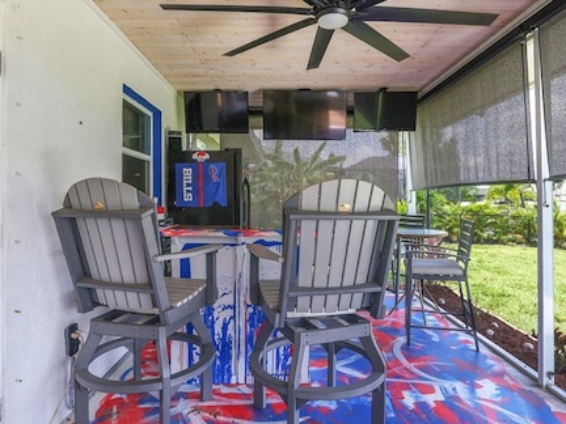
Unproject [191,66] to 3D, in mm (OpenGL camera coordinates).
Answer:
(-959, 1542, -3524)

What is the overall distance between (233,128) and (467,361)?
3.37 meters

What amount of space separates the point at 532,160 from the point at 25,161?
3.21 metres

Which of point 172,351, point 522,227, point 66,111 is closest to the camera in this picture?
point 66,111

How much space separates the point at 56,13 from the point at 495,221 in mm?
6690

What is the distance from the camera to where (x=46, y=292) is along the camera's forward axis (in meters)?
1.87

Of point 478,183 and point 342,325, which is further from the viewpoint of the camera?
point 478,183

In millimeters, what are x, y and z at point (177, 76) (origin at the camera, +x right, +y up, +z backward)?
(-1219, 1573, -3875)

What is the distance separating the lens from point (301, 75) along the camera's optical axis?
12.4 ft

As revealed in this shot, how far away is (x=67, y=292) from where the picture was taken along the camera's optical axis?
2.08 meters

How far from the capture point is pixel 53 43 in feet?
6.17

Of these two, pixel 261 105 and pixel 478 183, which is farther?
pixel 261 105

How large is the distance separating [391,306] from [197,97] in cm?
349

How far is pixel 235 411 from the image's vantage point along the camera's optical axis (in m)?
2.12

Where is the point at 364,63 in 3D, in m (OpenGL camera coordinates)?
(0.83, 1.52, -3.44)

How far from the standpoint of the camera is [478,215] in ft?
20.7

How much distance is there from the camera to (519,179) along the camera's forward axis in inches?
106

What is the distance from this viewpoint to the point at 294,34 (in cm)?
277

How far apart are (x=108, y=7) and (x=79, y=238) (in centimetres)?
172

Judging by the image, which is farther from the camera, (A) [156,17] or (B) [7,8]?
(A) [156,17]

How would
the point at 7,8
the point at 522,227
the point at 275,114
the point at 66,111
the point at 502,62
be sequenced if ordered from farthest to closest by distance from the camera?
the point at 522,227 > the point at 275,114 > the point at 502,62 > the point at 66,111 > the point at 7,8

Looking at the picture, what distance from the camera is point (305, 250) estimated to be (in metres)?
1.64

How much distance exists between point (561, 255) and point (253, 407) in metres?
5.41
